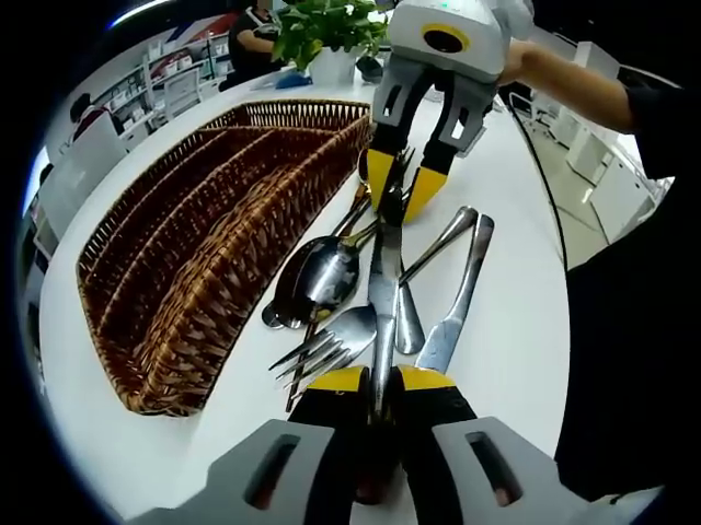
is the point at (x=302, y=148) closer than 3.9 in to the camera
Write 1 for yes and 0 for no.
0
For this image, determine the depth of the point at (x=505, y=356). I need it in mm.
129 mm, roughly.
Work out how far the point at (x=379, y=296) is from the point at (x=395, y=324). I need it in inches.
Straight line: 0.8 in.
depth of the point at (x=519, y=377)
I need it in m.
About 0.120 m.
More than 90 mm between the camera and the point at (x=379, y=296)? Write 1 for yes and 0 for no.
1
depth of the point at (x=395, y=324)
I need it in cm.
Somewhere near 13.8 cm.
